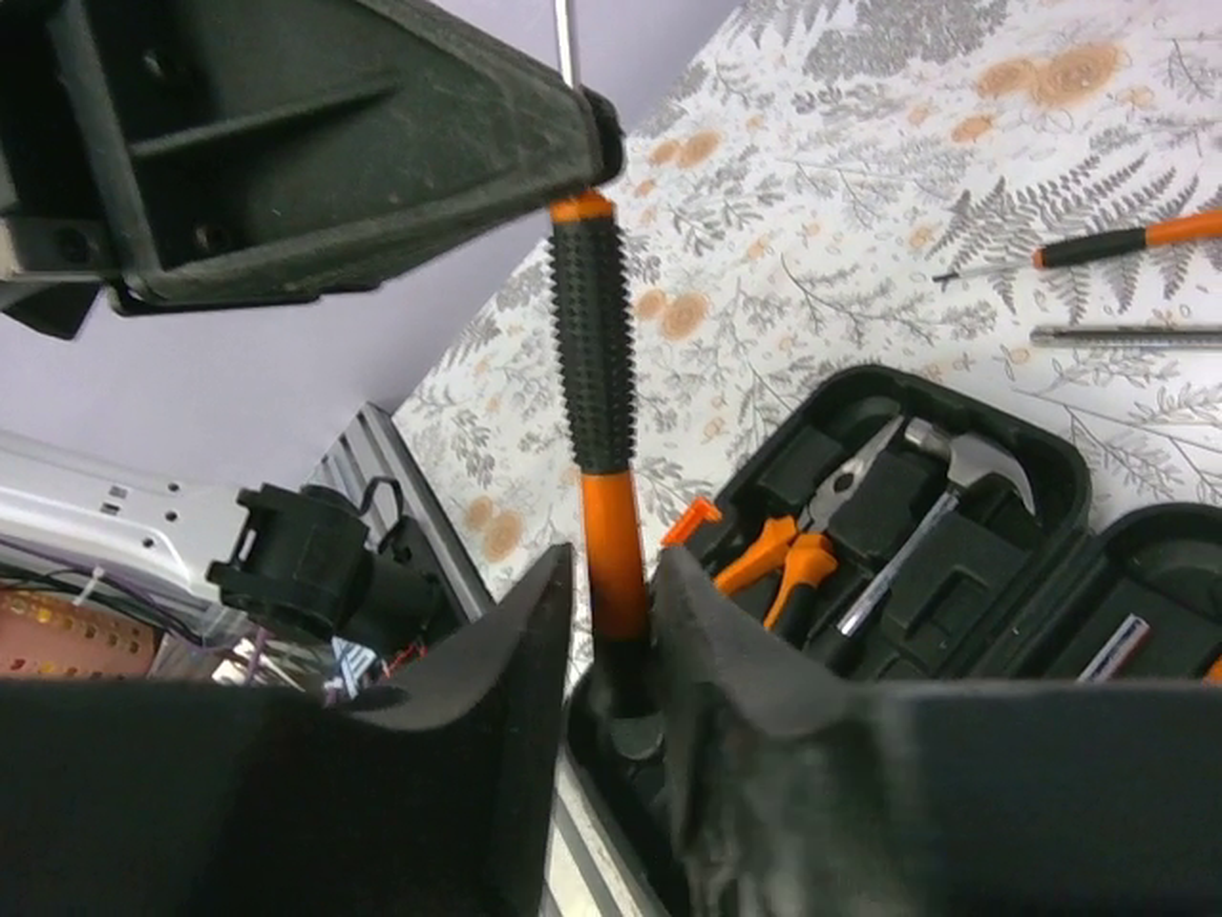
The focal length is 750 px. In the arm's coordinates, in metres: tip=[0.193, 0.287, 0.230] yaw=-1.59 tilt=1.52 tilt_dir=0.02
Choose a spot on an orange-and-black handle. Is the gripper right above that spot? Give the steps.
Orange-and-black handle: pixel (594, 344)
Going straight down, the gripper lands at: (963, 779)
Error right in the picture ≈ 0.026 m (as if seen from straight overhead; perspective puts the point's pixel left of the landing spot)
Error up in the picture ≈ 0.014 m
Picture right, in the arm's axes = (cos(yaw), sin(yaw)) = (cos(-1.59), sin(-1.59)) = (-0.019, -1.000)
Picture up, in the arm's axes = (-sin(yaw), cos(yaw)) = (1.000, -0.019)
Move = error right × picture right + error up × picture up = 0.026 × (-0.019, -1.000) + 0.014 × (1.000, -0.019) = (0.014, -0.026) m
Goal = tip + move = (0.193, 0.287) + (0.014, -0.026) = (0.207, 0.261) m
Distance to move = √(0.014² + (-0.026)²) = 0.030 m
Lined up (within 0.02 m)? 0.030 ≥ 0.02, so no
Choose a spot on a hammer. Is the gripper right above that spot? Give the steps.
Hammer: pixel (955, 469)
Going straight down, the gripper lands at: (963, 779)
Error right in the picture ≈ 0.036 m
Error up in the picture ≈ 0.119 m
Picture right, in the arm's axes = (cos(yaw), sin(yaw)) = (cos(-1.59), sin(-1.59)) = (-0.019, -1.000)
Picture up, in the arm's axes = (-sin(yaw), cos(yaw)) = (1.000, -0.019)
Move = error right × picture right + error up × picture up = 0.036 × (-0.019, -1.000) + 0.119 × (1.000, -0.019) = (0.118, -0.038) m
Goal = tip + move = (0.193, 0.287) + (0.118, -0.038) = (0.311, 0.249) m
Distance to move = √(0.118² + (-0.038)²) = 0.124 m
Lined up (within 0.02 m)? 0.124 ≥ 0.02, so no
